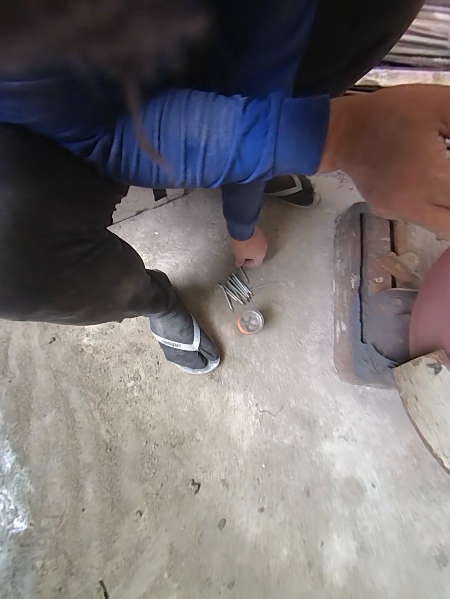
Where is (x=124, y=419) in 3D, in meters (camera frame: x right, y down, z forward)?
(-0.234, 0.280, 0.565)

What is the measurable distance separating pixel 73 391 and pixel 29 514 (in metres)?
0.254

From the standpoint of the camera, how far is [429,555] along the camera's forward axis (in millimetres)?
517

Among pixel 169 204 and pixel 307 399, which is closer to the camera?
pixel 307 399

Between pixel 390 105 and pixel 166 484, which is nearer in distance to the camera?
pixel 390 105

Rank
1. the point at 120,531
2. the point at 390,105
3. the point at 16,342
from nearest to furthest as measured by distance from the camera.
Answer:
the point at 390,105
the point at 120,531
the point at 16,342

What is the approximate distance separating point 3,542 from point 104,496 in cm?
21.7

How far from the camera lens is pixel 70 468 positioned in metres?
0.538

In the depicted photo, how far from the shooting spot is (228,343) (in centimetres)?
61.2

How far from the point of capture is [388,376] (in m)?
0.461

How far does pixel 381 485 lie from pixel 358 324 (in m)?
0.359

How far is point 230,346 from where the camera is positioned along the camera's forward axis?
610 millimetres

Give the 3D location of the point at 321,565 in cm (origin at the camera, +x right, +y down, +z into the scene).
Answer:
(20.2, 55.5, 50.7)

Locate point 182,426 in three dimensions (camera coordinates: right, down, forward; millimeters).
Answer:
(-99, 297, 566)

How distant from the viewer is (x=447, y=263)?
360 millimetres

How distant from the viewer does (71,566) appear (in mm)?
500

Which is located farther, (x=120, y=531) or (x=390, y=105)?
(x=120, y=531)

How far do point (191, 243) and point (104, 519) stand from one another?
664 millimetres

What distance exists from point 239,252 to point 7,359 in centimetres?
62.1

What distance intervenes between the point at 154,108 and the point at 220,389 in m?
0.535

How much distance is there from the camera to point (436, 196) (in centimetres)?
16.2

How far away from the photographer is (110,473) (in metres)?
0.540

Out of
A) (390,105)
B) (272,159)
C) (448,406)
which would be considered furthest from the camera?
(448,406)
